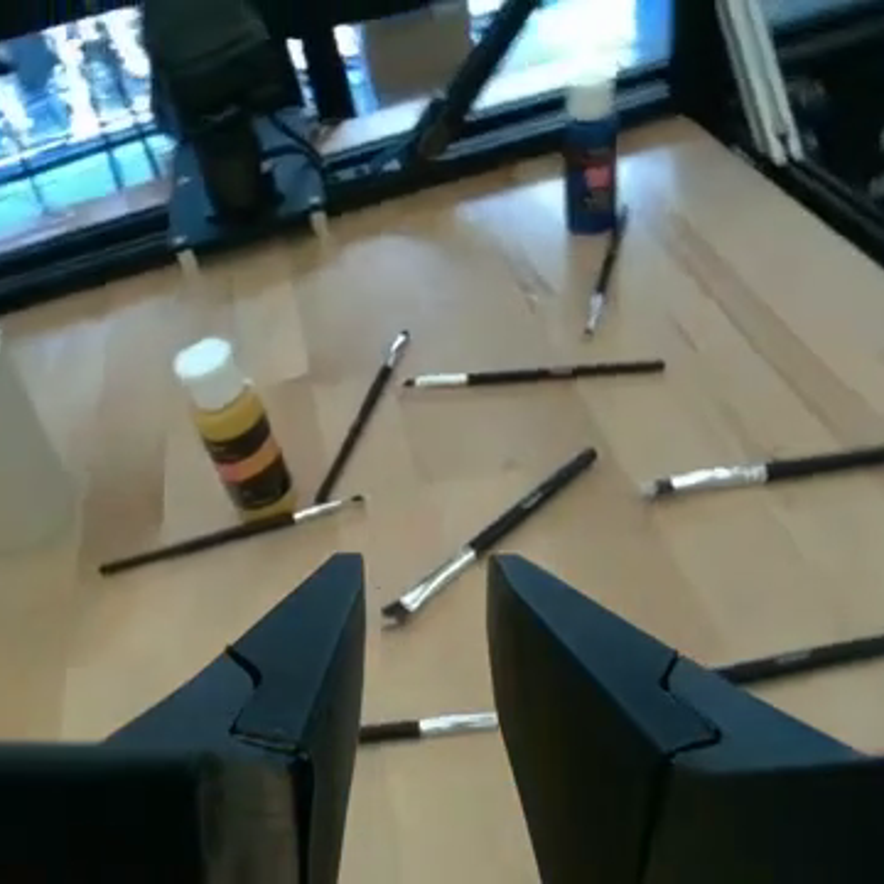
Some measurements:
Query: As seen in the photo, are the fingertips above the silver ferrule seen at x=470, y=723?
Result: Yes.
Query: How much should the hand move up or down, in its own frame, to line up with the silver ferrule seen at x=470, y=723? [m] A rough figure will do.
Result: Down by 0.15 m.
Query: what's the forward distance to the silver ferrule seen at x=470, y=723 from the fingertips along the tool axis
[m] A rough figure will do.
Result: 0.16 m.
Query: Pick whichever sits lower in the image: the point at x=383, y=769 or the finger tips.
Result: The point at x=383, y=769.
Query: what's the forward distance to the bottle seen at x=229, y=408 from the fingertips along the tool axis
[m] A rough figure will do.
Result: 0.25 m.
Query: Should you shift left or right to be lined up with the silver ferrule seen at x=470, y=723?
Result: Right.
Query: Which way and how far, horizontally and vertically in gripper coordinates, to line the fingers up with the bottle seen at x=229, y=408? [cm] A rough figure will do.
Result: Left by 7 cm, down by 5 cm.
